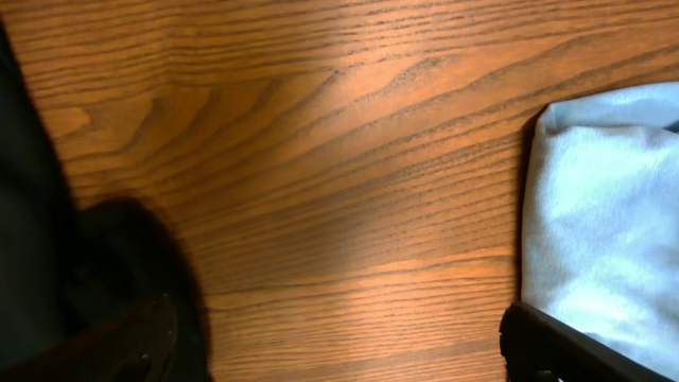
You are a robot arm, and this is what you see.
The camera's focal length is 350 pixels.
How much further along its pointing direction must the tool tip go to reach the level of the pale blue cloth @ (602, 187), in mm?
94
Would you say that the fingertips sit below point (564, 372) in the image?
no
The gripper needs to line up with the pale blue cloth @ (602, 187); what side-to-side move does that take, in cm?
14.0 to the right
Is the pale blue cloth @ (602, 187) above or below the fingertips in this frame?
above
